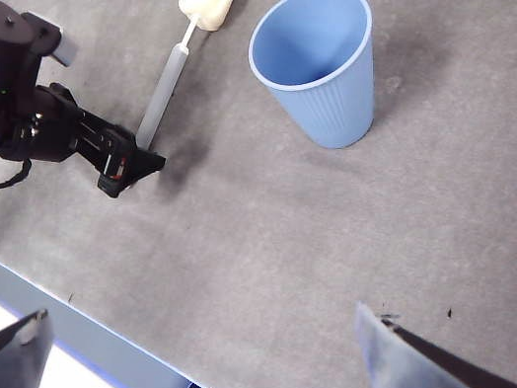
Along the gripper's forward direction, how far do the fingertips have left to the sky-blue ribbed cup (millimeters)?
Answer: 267
Aligning with the sky-blue ribbed cup. Lateral correction? Vertical correction (millimeters)?
Answer: right by 80, then up by 85
